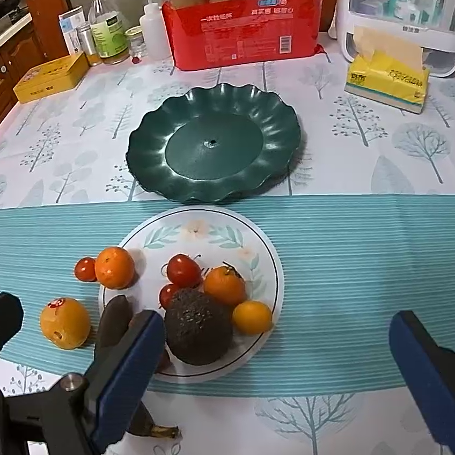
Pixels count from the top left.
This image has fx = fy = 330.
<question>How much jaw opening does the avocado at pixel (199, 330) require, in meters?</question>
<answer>about 0.06m</answer>
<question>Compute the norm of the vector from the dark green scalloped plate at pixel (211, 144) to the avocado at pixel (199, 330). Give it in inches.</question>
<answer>about 11in</answer>
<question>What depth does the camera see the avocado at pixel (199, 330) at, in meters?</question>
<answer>about 0.25m</answer>
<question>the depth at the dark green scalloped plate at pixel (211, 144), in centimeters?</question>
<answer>about 44cm</answer>
